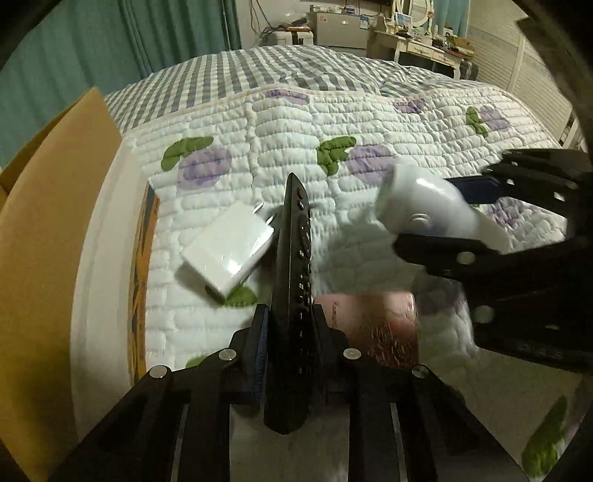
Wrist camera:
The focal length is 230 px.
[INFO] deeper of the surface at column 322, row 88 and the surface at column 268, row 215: The surface at column 322, row 88.
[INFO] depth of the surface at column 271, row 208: 16.5 centimeters.
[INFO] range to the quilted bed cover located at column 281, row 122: 17.5 centimeters.
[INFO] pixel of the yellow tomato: No yellow tomato in this image.
